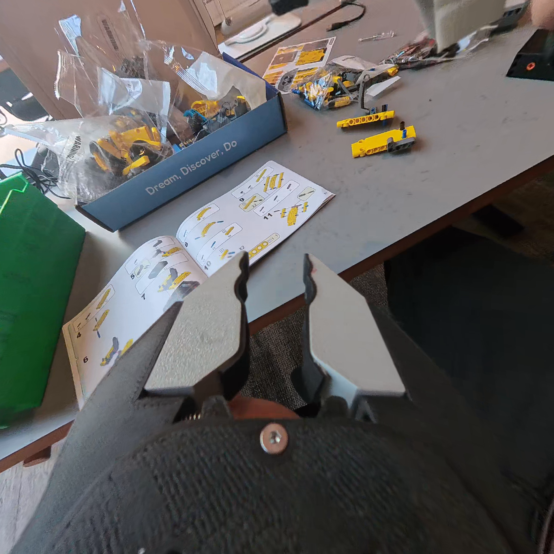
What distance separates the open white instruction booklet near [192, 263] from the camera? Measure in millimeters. 285 millimeters, roughly.
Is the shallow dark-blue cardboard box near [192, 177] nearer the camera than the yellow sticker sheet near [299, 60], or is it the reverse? The shallow dark-blue cardboard box is nearer.
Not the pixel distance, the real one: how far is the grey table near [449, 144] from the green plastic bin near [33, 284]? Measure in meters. About 0.529 meters.
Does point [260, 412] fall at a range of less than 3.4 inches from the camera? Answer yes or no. No
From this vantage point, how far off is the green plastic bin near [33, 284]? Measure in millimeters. About 279 millimeters.
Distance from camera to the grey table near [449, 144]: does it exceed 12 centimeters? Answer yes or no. Yes
